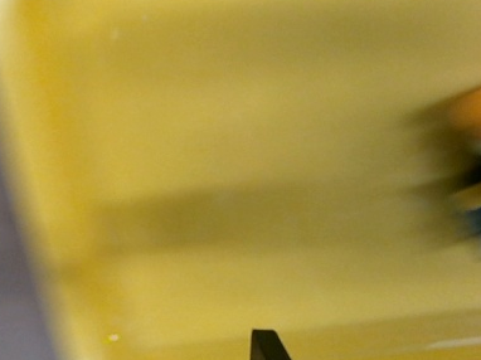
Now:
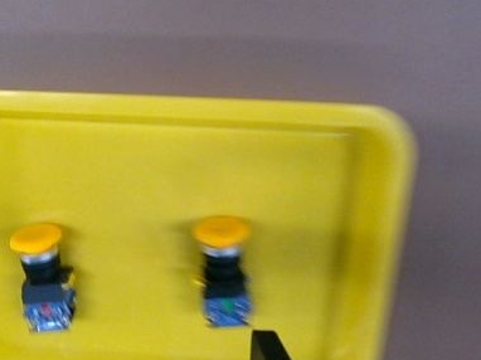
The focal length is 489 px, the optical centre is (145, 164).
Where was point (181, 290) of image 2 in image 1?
[426, 216]
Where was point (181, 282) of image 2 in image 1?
[426, 205]
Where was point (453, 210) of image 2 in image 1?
out of view
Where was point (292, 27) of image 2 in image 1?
out of view
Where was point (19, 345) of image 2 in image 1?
[172, 343]
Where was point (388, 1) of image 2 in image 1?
out of view
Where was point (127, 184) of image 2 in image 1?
[331, 57]
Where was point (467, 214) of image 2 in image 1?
out of view
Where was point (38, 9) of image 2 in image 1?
out of view
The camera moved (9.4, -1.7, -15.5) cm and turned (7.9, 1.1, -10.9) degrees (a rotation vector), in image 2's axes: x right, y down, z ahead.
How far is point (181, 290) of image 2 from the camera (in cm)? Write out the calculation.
Match in image 1: (426, 216)
Lens distortion: small
With the camera's turn undone = (426, 216) rotated by (-7.9, -1.1, 10.9) degrees = (401, 337)
Shift in x = 401 − 181 = 220 px
Pixels from centre = 401 − 145 = 256 px
Depth = (focal length × move right − pixels from centre × move ahead) ÷ shift = (489 × 9.4 − 256 × (-15.5)) ÷ 220 = (4596.6 − (-3968)) ÷ 220 = 8564.6 ÷ 220 = 38.9 cm
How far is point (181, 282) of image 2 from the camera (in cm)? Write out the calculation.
Match in image 1: (426, 205)
Lens distortion: small
With the camera's turn undone = (426, 205) rotated by (-7.9, -1.1, 10.9) degrees = (402, 326)
Shift in x = 402 − 181 = 221 px
Pixels from centre = 402 − 145 = 257 px
Depth = (focal length × move right − pixels from centre × move ahead) ÷ shift = (489 × 9.4 − 257 × (-15.5)) ÷ 221 = (4596.6 − (-3983.5)) ÷ 221 = 8580.1 ÷ 221 = 38.8 cm
